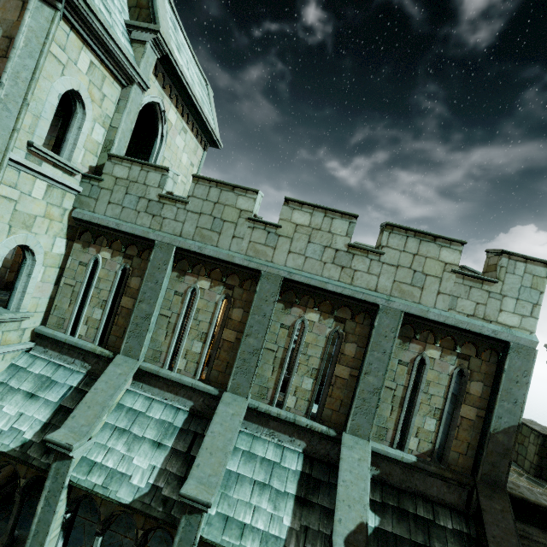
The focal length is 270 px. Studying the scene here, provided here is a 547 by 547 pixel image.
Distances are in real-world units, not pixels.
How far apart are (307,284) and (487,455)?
5868 millimetres

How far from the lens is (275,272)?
740cm

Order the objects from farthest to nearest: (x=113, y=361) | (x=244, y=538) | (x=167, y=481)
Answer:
(x=113, y=361), (x=167, y=481), (x=244, y=538)

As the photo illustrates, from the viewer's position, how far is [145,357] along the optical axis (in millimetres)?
7828

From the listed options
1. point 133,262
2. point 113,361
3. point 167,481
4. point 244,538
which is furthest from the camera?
point 133,262

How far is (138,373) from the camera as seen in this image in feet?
25.2

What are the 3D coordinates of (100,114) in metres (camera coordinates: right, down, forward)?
(-5.28, -4.83, 8.34)

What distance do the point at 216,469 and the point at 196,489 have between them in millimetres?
534

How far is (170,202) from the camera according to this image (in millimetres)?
7934

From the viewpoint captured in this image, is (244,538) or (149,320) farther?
(149,320)

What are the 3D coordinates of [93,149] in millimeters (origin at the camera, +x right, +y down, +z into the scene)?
(-5550, -3810, 8438)

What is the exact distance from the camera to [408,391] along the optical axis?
22.9ft

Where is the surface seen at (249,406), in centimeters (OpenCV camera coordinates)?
(-62, 351, 723)

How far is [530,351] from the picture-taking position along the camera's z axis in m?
6.60

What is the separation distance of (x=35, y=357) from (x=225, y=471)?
20.8 ft

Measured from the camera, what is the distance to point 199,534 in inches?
227

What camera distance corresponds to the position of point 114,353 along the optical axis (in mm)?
7793

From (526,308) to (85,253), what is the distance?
12159mm

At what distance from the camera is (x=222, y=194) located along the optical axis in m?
7.79

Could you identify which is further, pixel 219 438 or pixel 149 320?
pixel 149 320

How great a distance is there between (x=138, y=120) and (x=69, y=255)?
10453mm

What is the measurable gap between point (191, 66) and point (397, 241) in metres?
12.3
